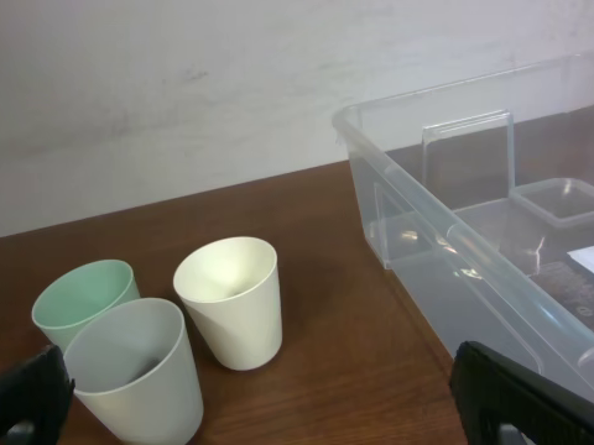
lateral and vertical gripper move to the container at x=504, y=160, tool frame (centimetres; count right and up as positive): [24.7, -5.0]
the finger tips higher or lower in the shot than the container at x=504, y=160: lower
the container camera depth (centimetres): 41.2
